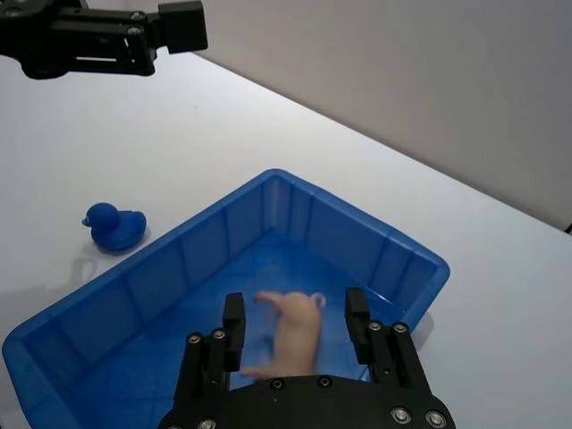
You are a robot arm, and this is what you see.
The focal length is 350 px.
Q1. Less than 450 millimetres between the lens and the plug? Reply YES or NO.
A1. I don't see any plug in this image.

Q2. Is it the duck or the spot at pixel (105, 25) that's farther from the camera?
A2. The duck is the farther one.

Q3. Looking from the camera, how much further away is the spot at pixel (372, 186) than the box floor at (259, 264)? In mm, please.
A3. Around 107 millimetres, I think.

